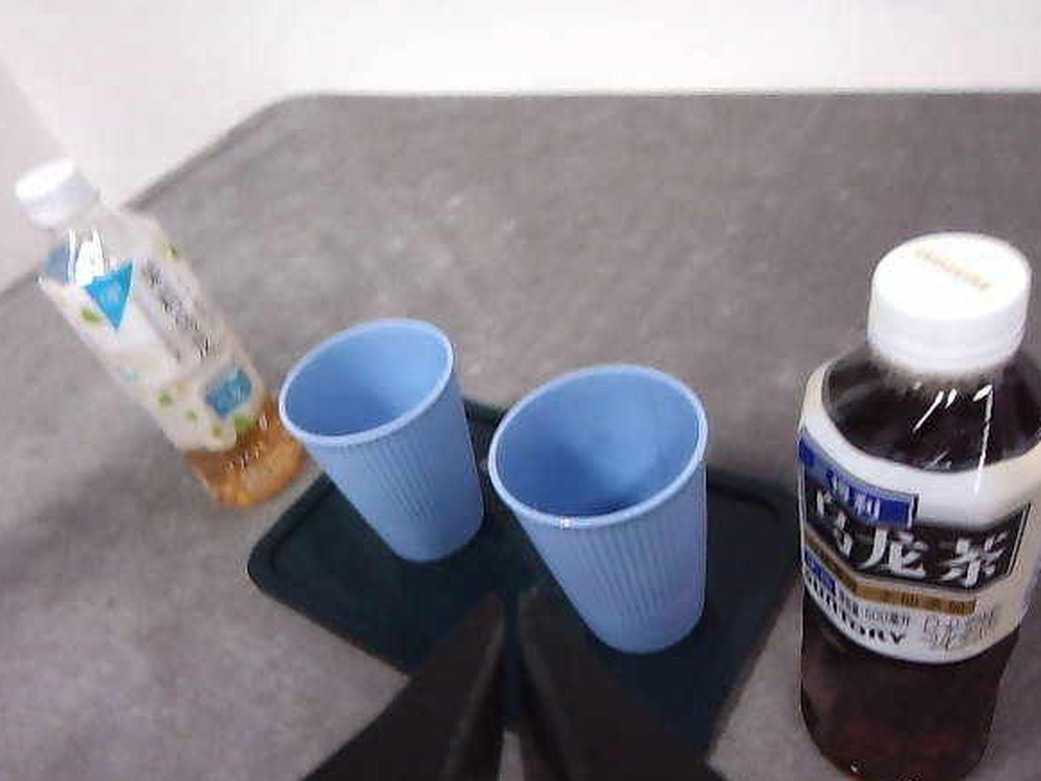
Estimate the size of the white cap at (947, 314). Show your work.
Physical size ≈ 3.2 cm
Endpoints: (942, 373), (956, 232)
Size in the image = √((956 − 942)² + (373 − 232)²) = 142 px
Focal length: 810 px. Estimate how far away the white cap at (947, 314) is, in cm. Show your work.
Depth = focal length × physical size ÷ size in the image = 810 × 3.2 ÷ 142 = 18.3 cm
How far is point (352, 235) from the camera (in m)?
0.693
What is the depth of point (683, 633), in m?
0.344
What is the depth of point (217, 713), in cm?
38.8
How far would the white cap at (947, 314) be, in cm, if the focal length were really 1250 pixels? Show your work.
Depth = focal length × physical size ÷ size in the image = 1250 × 3.2 ÷ 142 = 28.2 cm
